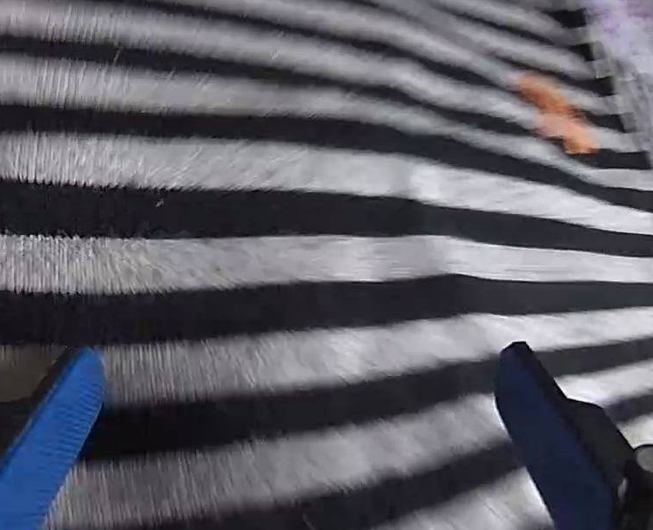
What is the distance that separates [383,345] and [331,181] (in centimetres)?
5.1

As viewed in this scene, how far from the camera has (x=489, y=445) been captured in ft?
0.49

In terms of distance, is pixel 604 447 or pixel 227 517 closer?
pixel 604 447

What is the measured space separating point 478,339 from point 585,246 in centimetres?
9.3

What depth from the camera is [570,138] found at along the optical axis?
250 millimetres

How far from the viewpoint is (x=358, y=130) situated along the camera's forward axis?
17.1 centimetres

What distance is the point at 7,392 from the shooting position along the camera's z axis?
9.6cm

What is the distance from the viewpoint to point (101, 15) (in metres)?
0.14

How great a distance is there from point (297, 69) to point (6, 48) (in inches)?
3.71

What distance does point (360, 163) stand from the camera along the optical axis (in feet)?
0.54

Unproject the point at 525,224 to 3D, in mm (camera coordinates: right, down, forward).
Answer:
(79, -15, 201)

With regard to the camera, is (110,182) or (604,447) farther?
(110,182)

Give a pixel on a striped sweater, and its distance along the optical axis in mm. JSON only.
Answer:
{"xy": [217, 194], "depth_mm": 138}

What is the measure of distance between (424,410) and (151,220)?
0.292 feet

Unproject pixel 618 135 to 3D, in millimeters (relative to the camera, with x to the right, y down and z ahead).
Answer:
(181, -75, 287)

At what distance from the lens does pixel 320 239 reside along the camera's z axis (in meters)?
0.15

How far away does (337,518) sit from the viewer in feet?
0.40

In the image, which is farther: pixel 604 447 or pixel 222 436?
pixel 222 436
